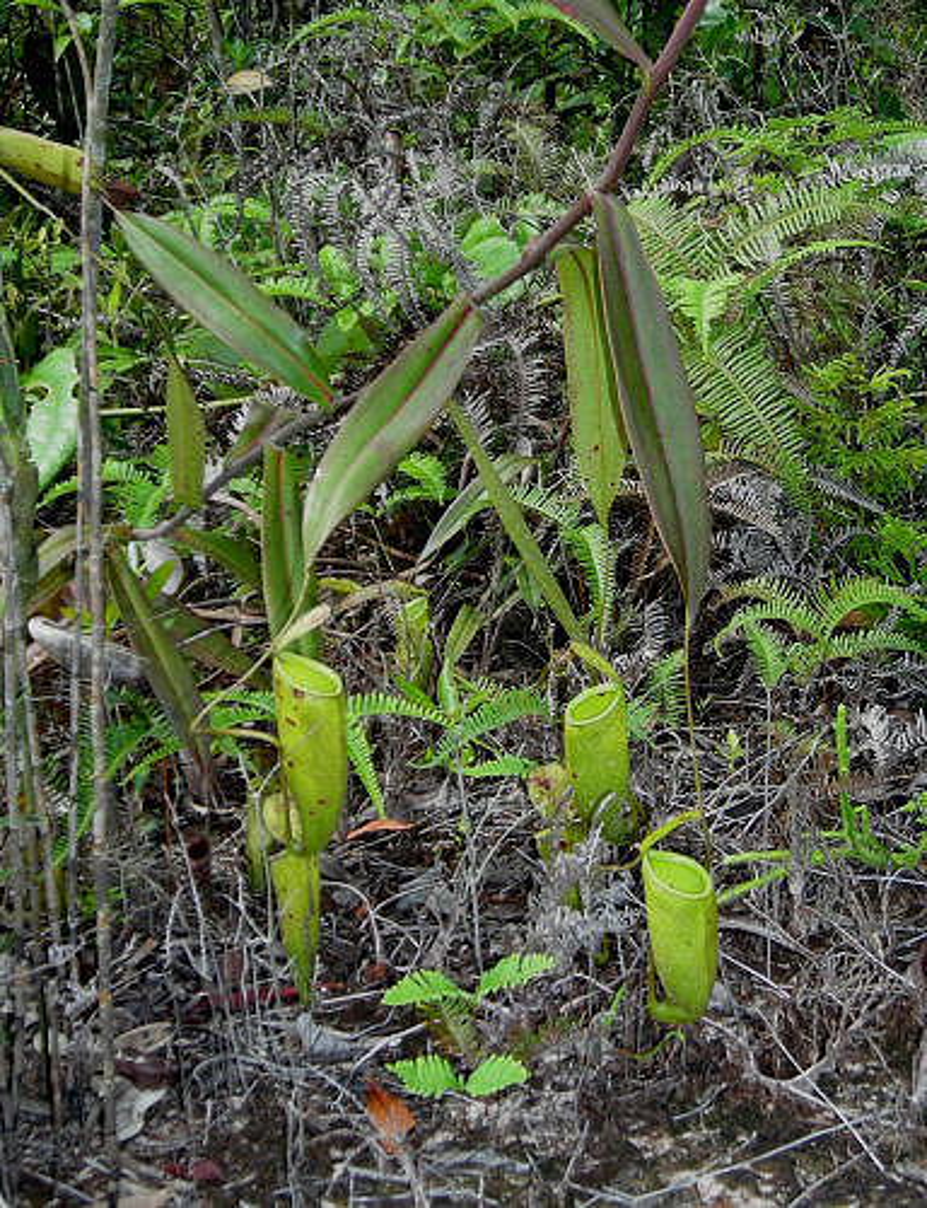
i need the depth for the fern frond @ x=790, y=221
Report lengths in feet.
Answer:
5.9
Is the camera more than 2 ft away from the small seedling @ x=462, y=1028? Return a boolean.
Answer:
true
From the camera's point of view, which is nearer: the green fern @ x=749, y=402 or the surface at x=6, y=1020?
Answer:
surface at x=6, y=1020
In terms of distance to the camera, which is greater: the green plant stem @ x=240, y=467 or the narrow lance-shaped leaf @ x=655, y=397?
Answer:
green plant stem
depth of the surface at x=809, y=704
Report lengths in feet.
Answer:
5.7
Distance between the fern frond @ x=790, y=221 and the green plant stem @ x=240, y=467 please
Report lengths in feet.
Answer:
2.1
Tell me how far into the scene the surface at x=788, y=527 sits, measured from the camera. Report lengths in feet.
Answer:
5.9
